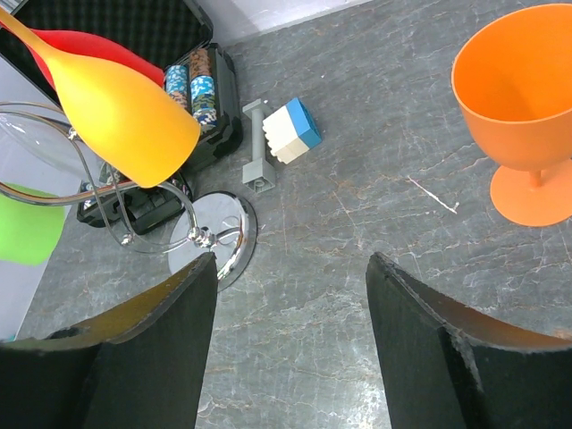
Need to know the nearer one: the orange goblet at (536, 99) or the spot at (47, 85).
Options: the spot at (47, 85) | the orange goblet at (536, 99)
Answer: the orange goblet at (536, 99)
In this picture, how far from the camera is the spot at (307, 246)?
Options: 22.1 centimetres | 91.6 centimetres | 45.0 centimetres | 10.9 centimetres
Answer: 45.0 centimetres
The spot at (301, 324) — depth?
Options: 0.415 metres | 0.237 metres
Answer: 0.415 metres
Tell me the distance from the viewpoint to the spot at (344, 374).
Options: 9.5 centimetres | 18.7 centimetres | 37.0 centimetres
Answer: 37.0 centimetres
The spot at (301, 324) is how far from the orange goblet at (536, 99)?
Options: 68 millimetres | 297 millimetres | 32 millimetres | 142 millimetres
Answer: 297 millimetres
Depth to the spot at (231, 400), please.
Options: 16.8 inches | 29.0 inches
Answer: 16.8 inches
